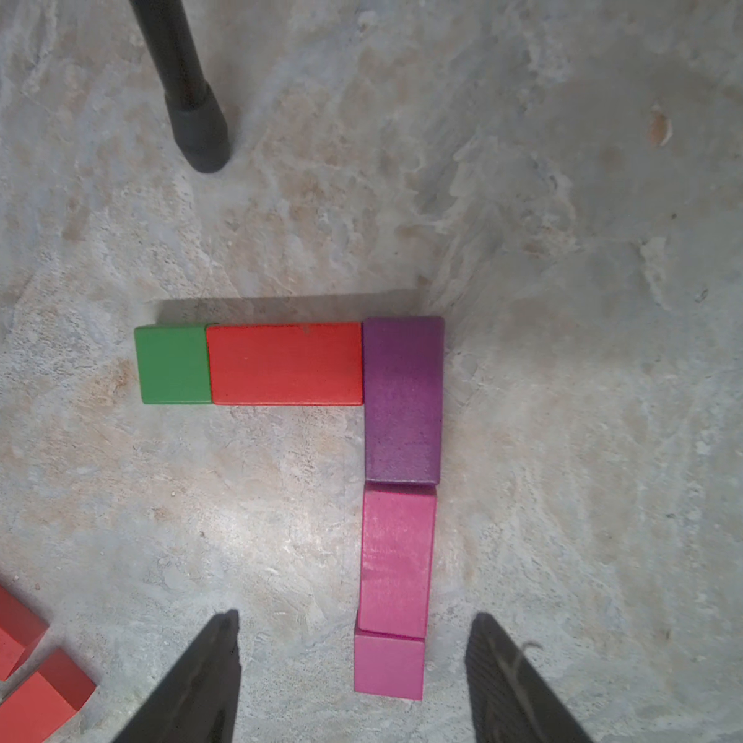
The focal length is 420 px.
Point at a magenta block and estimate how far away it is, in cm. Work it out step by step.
Pixel: (397, 506)
Opposite edges: (391, 634), (400, 485)
Apparent span = sqrt((400 - 391)^2 + (634 - 485)^2) = 149 px
Real span: about 6.2 cm
Depth = focal length * real span / apparent span = 420 * 6.2 / 149 = 17.5 cm
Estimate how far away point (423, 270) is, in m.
0.16
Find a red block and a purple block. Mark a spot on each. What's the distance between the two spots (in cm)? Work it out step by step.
Red block: at (274, 364), depth: about 16.3 cm
Purple block: at (402, 342), depth: about 15.3 cm
Difference in the image plane: about 4.9 cm
Depth difference = 16.3 - 15.3 = 1.0 cm
Distance = sqrt(difference in the image plane^2 + depth difference^2) = sqrt(4.9^2 + 1.0^2) = 5.0 cm
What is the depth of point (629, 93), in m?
0.14
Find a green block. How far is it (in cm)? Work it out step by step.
Pixel: (171, 349)
Opposite edges: (138, 368), (208, 362)
Apparent span = sqrt((208 - 138)^2 + (368 - 362)^2) = 70 px
Real span: about 3.0 cm
Depth = focal length * real span / apparent span = 420 * 3.0 / 70 = 18.0 cm
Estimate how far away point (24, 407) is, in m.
0.20
